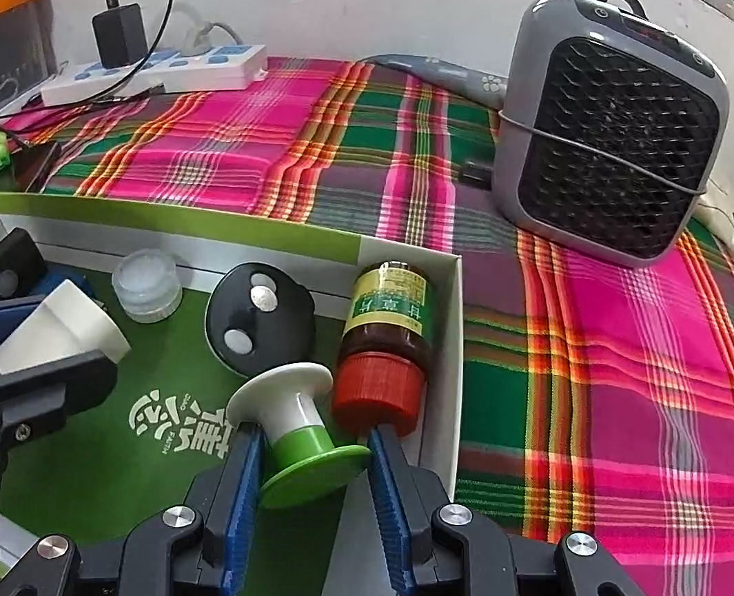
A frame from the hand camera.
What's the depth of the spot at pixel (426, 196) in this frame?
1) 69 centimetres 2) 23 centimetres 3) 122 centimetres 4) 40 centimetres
2
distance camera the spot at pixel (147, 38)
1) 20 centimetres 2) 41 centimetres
2
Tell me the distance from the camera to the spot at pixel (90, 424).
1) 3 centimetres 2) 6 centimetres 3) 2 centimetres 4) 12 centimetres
4
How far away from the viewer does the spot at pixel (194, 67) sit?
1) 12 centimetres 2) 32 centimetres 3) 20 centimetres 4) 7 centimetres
2
